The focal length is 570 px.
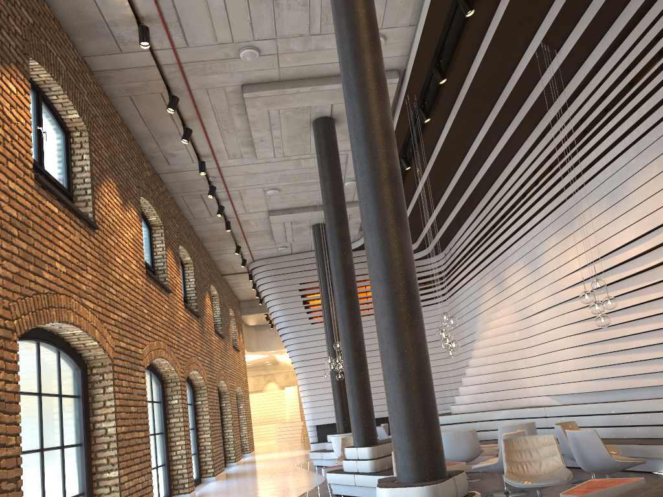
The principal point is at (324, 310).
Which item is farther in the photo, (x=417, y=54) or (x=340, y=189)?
(x=340, y=189)

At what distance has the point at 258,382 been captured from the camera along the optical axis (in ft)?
124

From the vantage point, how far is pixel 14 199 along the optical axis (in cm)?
510

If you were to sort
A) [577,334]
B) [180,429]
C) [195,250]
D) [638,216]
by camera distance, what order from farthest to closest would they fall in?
[195,250] > [180,429] > [577,334] > [638,216]

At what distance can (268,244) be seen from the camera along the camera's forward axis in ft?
53.7

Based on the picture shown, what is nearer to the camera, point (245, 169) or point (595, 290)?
point (595, 290)

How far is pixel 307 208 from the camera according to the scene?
13.7 metres

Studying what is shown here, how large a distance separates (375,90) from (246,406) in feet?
60.2

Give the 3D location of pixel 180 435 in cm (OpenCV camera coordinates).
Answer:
(-270, 235, 1071)

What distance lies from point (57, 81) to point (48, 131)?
0.60 meters

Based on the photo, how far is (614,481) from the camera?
16.7 feet

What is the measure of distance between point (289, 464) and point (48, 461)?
32.8 ft

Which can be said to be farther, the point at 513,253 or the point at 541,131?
the point at 513,253

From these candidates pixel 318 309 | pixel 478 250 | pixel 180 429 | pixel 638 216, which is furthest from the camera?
pixel 318 309

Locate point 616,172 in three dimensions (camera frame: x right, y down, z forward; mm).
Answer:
(3654, -1726, 7148)

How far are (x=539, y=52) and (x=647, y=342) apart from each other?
410 cm

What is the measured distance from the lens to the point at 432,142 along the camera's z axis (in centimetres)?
1066

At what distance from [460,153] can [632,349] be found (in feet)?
16.1

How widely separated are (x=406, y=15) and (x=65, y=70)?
168 inches

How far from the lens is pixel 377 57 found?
471 centimetres

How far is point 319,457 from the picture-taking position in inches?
534

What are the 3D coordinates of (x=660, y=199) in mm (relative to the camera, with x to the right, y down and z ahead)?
(3745, -1234, 6366)

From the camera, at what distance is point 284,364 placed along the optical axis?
124ft
